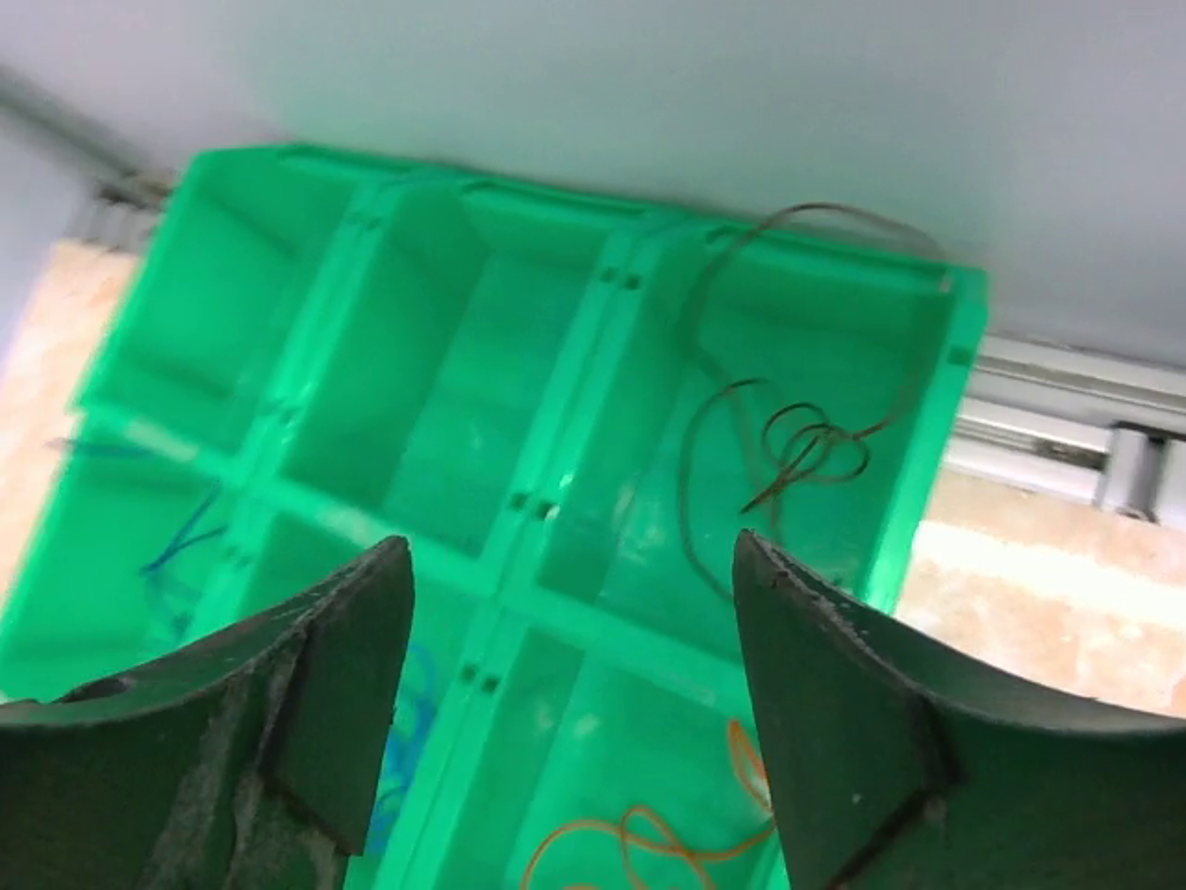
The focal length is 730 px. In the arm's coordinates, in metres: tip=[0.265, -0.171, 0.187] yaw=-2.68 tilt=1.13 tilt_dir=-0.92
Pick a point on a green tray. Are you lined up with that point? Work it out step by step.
Green tray: pixel (360, 347)
Where the gripper would land if lowered vertically: (727, 586)
Error right in the image ≈ -0.143 m
Error up in the image ≈ 0.099 m
Image right, in the arm's axes = (cos(yaw), sin(yaw)) = (cos(-2.68), sin(-2.68)) = (-0.895, -0.445)
Image up, in the arm's axes = (-sin(yaw), cos(yaw)) = (0.445, -0.895)
Move = error right * image right + error up * image up = -0.143 * (-0.895, -0.445) + 0.099 * (0.445, -0.895) = (0.172, -0.025) m
New position = tip + move = (0.265, -0.171) + (0.172, -0.025) = (0.437, -0.196) m
Distance to move = sqrt(0.172^2 + (-0.025)^2) = 0.174 m
Lined up (within 0.02 m)? 0.174 >= 0.02, so no
